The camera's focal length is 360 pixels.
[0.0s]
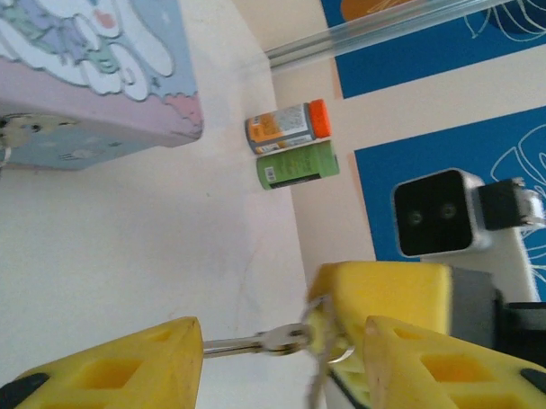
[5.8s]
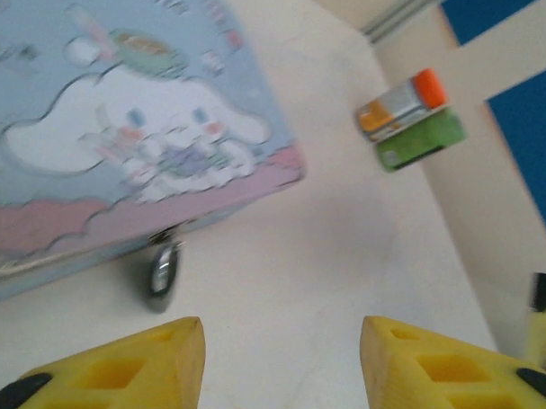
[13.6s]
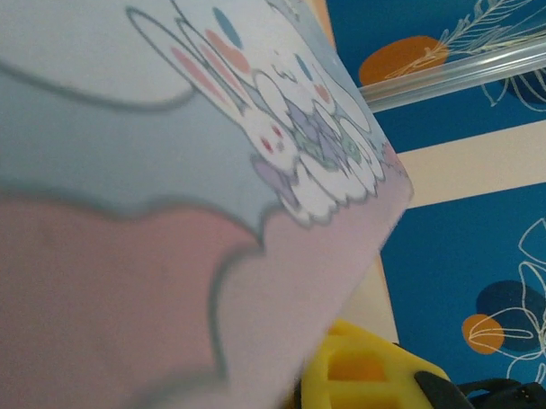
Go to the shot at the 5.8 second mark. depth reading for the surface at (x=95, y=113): 5 inches.
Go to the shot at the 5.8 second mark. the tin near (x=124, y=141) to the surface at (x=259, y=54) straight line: 11 inches.
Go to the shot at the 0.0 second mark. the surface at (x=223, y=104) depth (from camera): 17 inches.
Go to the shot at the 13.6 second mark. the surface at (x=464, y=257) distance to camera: 24 inches.
